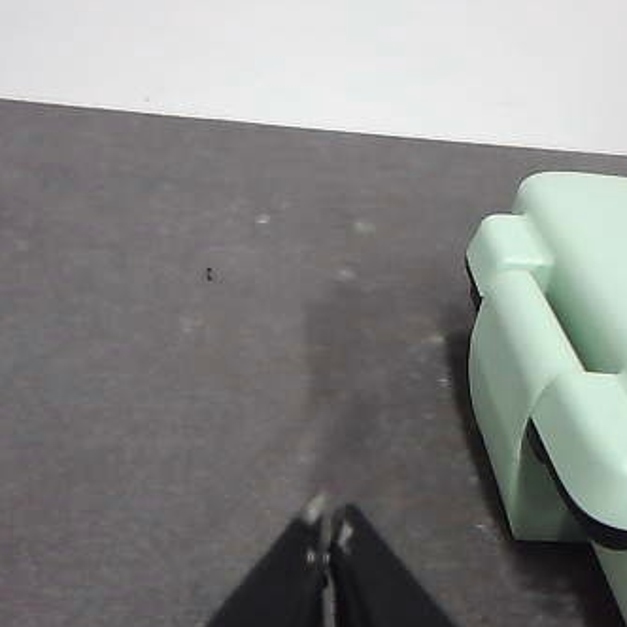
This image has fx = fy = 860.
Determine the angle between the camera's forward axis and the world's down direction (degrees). 61
